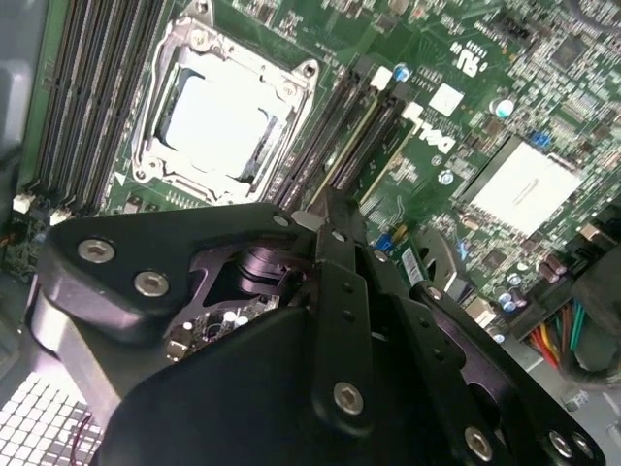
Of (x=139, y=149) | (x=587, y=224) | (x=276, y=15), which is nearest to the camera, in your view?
(x=276, y=15)

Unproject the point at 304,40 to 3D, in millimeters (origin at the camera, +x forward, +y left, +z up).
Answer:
(179, 2, 89)

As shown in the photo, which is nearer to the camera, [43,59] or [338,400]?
[338,400]

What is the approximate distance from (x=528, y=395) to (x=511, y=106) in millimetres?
142

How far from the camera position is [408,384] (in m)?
0.082

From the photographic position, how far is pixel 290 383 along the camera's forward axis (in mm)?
71

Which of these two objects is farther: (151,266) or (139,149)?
(139,149)

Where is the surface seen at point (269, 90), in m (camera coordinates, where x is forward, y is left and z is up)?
(0.186, 0.019, 0.068)

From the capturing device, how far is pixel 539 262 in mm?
239

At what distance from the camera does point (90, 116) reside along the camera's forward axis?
0.642ft

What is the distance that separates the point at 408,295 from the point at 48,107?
198mm

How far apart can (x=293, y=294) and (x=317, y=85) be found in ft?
0.383

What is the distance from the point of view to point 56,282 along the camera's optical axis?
0.068 meters

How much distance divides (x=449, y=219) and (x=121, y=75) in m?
0.192

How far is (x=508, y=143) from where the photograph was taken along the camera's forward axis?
0.199 m

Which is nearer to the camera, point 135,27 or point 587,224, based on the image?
point 135,27

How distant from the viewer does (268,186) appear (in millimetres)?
215

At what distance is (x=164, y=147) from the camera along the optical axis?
20.1 cm

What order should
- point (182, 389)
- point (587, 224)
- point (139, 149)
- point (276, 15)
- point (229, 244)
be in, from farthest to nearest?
point (587, 224) → point (139, 149) → point (276, 15) → point (229, 244) → point (182, 389)

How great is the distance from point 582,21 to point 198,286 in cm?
20.2

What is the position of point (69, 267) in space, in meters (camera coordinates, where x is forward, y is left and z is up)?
(0.067, 0.042, -0.007)

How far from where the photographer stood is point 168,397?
5.8cm

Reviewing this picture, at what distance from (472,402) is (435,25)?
16.4cm
